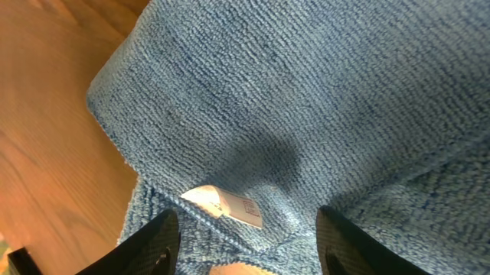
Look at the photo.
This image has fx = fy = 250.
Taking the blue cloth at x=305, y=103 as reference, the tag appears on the left side in the photo.
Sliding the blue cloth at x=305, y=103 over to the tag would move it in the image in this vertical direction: down.
